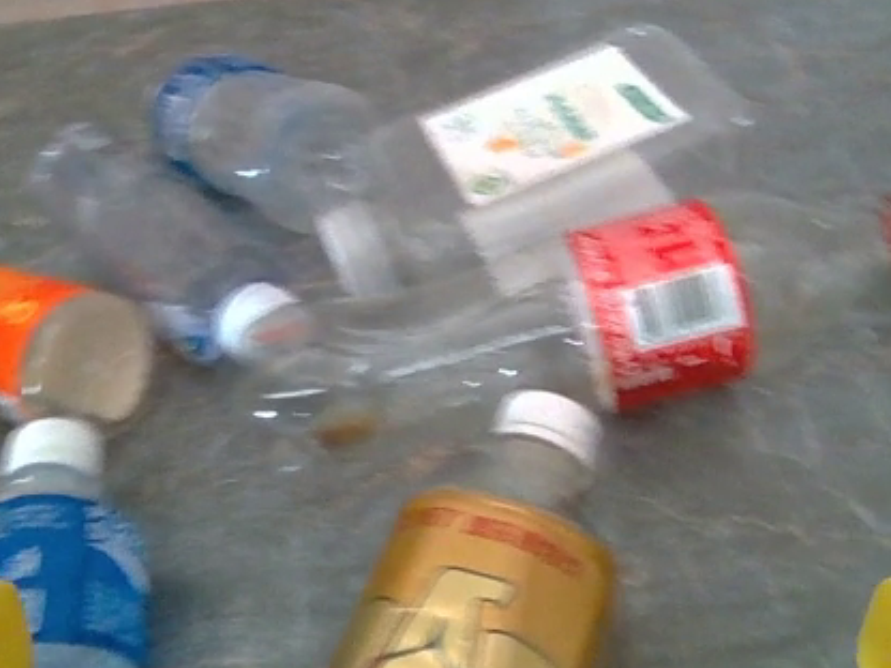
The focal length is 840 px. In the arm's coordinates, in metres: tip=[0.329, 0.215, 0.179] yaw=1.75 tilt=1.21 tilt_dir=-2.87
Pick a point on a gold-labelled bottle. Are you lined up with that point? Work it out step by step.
Gold-labelled bottle: at (465, 656)
Spot straight below the gripper: below the picture
Gap right in the picture: about -0.019 m
Gap up in the picture: about 0.031 m
Picture right, in the arm's axes = (cos(yaw), sin(yaw)) = (cos(1.75), sin(1.75)) = (-0.178, 0.984)
Picture up, in the arm's axes = (-sin(yaw), cos(yaw)) = (-0.984, -0.178)
Move = gap right * picture right + gap up * picture up = -0.019 * (-0.178, 0.984) + 0.031 * (-0.984, -0.178) = (-0.027, -0.024) m
New position = tip + move = (0.329, 0.215) + (-0.027, -0.024) = (0.302, 0.191) m
Length of the move = sqrt((-0.027)^2 + (-0.024)^2) = 0.036 m
Lined up (within 0.02 m)? 0.036 >= 0.02, so no
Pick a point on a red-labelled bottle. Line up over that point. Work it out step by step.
Red-labelled bottle: at (660, 300)
Spot straight below the gripper: below the picture
Gap right in the picture: about 0.042 m
Gap up in the picture: about 0.133 m
Picture right, in the arm's axes = (cos(yaw), sin(yaw)) = (cos(1.75), sin(1.75)) = (-0.178, 0.984)
Picture up, in the arm's axes = (-sin(yaw), cos(yaw)) = (-0.984, -0.178)
Move = gap right * picture right + gap up * picture up = 0.042 * (-0.178, 0.984) + 0.133 * (-0.984, -0.178) = (-0.138, 0.018) m
New position = tip + move = (0.329, 0.215) + (-0.138, 0.018) = (0.191, 0.233) m
Length of the move = sqrt((-0.138)^2 + 0.018^2) = 0.139 m
Lined up before the move (within 0.02 m)? 0.139 >= 0.02, so no
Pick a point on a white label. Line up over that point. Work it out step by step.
White label: at (551, 118)
Spot straight below the gripper: below the picture
Gap right in the picture: about 0.018 m
Gap up in the picture: about 0.236 m
Picture right, in the arm's axes = (cos(yaw), sin(yaw)) = (cos(1.75), sin(1.75)) = (-0.178, 0.984)
Picture up, in the arm's axes = (-sin(yaw), cos(yaw)) = (-0.984, -0.178)
Move = gap right * picture right + gap up * picture up = 0.018 * (-0.178, 0.984) + 0.236 * (-0.984, -0.178) = (-0.235, -0.024) m
New position = tip + move = (0.329, 0.215) + (-0.235, -0.024) = (0.094, 0.191) m
Length of the move = sqrt((-0.235)^2 + (-0.024)^2) = 0.236 m
Lined up before the move (within 0.02 m)? 0.236 >= 0.02, so no
